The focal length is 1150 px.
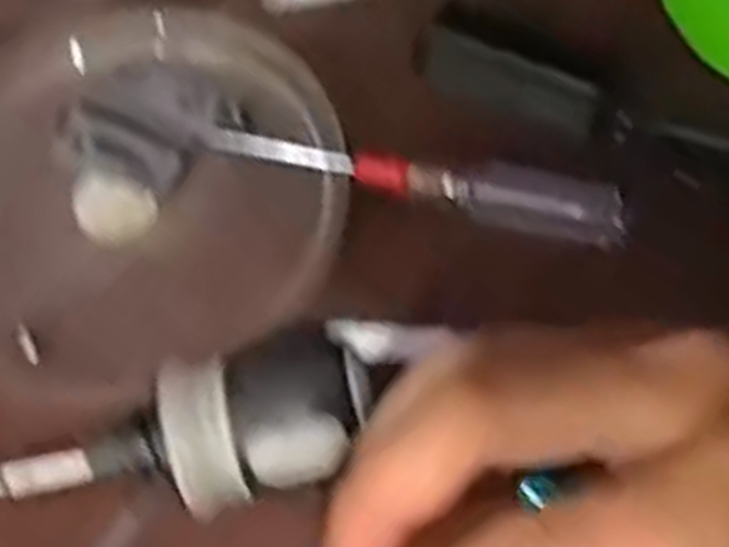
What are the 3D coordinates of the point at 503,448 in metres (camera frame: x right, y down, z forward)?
(0.026, 0.032, 0.209)

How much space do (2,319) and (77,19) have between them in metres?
0.109

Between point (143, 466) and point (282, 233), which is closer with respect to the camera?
point (143, 466)

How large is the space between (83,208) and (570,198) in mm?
146

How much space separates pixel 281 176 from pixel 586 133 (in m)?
0.092

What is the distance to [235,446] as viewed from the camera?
0.275 metres

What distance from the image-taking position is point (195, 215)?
345 mm

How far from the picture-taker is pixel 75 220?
1.150 ft

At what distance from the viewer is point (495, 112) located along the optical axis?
13.97 inches

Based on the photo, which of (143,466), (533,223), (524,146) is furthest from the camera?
(524,146)

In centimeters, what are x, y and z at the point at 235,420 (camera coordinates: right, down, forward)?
(-3.1, 3.5, 27.5)

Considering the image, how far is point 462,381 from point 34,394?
0.159 metres

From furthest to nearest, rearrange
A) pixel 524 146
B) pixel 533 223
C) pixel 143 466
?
pixel 524 146
pixel 533 223
pixel 143 466

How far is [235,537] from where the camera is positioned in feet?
0.960

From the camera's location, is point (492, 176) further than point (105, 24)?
No

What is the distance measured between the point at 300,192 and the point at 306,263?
0.022 metres

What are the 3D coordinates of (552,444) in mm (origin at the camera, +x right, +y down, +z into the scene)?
(34, 31, 207)

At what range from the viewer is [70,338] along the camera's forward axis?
334 millimetres

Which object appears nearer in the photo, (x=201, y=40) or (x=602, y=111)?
(x=602, y=111)

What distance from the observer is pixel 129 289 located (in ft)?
1.115

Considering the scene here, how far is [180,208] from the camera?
1.137 feet

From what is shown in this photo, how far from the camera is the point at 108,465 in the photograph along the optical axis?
11.34 inches

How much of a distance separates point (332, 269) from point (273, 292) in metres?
0.018
